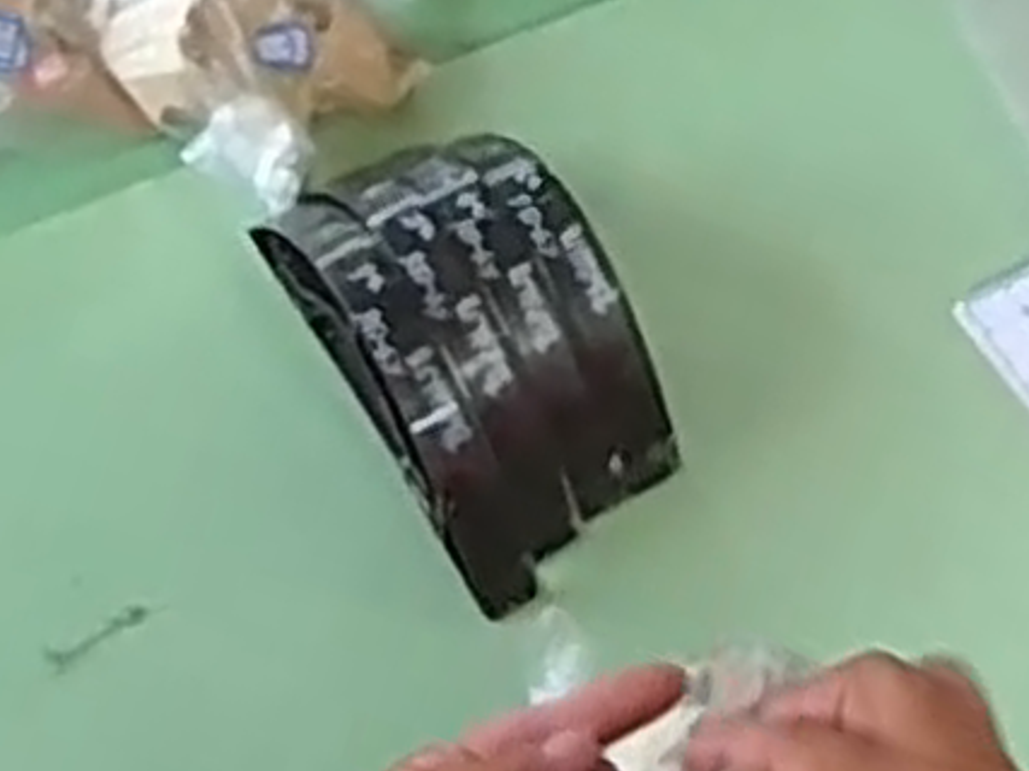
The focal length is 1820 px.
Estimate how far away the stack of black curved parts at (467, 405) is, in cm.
94.4
